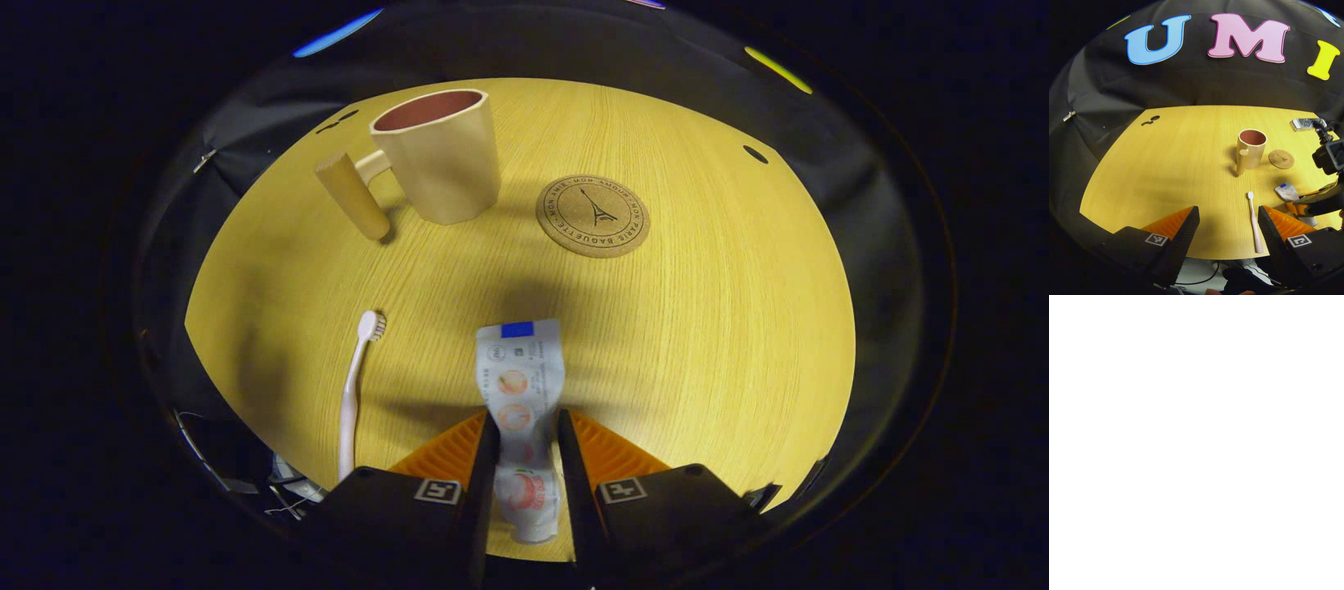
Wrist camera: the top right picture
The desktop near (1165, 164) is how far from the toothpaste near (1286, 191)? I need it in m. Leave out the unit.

0.358

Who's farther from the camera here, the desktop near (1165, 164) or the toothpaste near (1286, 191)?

desktop

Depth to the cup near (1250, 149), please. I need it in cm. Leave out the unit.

29.7

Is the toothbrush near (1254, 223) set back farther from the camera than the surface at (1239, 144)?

no

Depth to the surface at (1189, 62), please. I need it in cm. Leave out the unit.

50.0

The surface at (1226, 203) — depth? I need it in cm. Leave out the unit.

27.7

